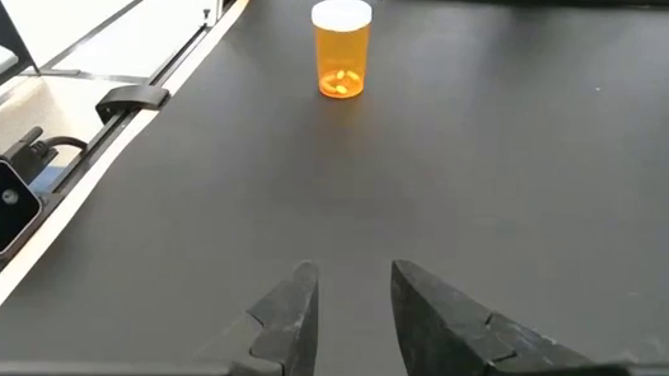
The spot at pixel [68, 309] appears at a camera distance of 21.0 cm.
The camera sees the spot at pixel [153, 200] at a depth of 26.7 cm.
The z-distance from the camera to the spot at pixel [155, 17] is 243.7 cm.
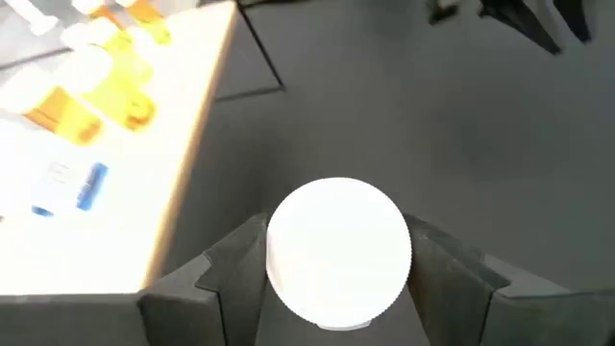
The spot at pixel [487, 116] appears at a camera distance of 35.1 cm.
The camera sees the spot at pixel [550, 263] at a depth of 26.7 cm.
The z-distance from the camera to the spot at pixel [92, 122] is 31.2 cm.
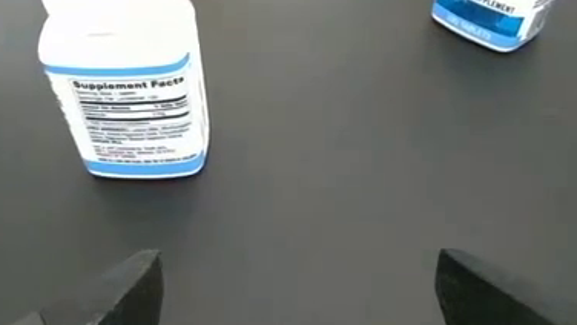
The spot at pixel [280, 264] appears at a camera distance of 17.3 cm.
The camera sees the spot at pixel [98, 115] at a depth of 16.7 cm.
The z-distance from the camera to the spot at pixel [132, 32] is 15.0 cm.
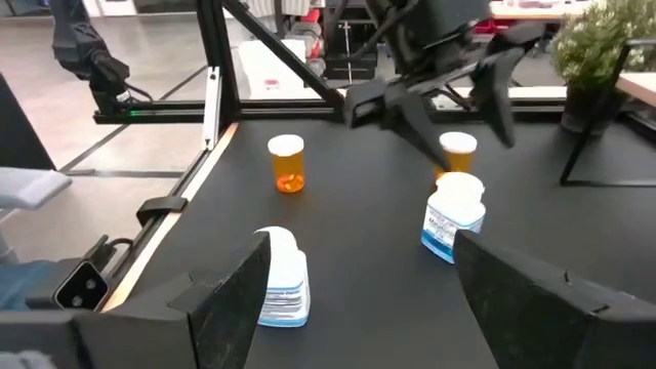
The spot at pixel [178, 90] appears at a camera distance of 301.6 cm.
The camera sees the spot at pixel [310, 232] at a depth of 38.4 cm.
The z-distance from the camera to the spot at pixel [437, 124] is 59.8 cm.
